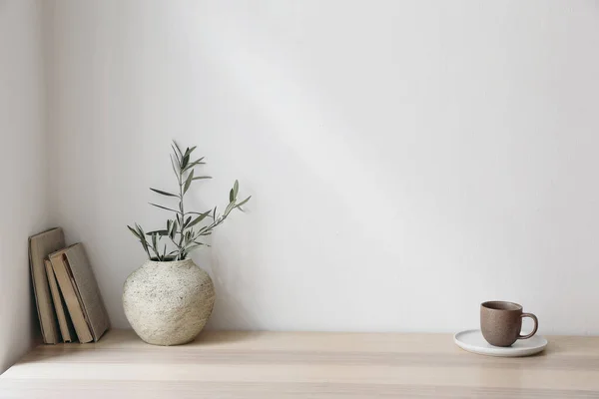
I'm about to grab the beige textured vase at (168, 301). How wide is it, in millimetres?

170 mm.

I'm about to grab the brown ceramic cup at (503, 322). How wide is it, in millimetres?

80 mm.

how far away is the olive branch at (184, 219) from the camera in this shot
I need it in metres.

2.018 m.

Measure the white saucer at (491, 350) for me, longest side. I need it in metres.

0.168 m.

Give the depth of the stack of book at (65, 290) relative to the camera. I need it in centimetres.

191.2 cm.

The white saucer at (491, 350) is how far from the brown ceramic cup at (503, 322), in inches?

2.2 in.

